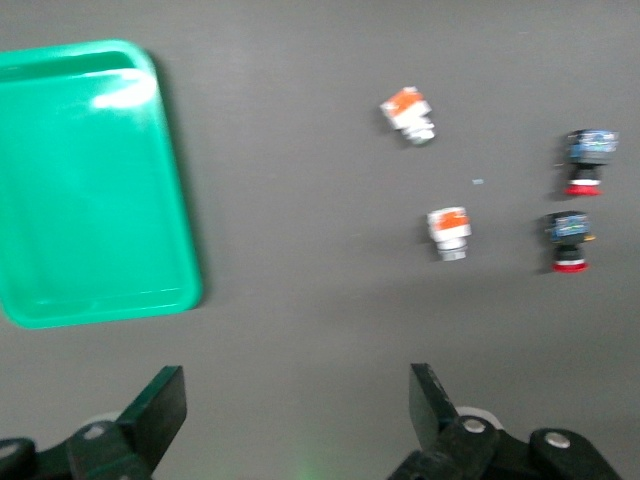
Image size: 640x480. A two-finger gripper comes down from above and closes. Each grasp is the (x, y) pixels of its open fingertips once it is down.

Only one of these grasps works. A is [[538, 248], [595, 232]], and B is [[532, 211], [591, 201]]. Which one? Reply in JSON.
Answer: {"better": "A", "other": "slips"}

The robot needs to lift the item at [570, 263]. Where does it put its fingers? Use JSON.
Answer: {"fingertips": [[540, 244], [592, 232]]}

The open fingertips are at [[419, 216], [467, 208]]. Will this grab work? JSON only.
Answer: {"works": true}

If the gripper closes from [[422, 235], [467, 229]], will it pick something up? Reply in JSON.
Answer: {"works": true}

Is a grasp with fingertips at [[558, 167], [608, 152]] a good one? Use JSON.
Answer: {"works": true}

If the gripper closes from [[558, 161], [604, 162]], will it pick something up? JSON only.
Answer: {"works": true}

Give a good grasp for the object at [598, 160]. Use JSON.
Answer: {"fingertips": [[575, 197], [586, 124]]}

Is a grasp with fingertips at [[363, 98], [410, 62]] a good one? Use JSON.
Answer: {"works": false, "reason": "misses"}

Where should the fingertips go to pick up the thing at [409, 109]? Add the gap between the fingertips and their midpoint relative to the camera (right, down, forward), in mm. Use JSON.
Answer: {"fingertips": [[387, 133], [429, 104]], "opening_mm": 59, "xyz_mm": [103, -151, 467]}

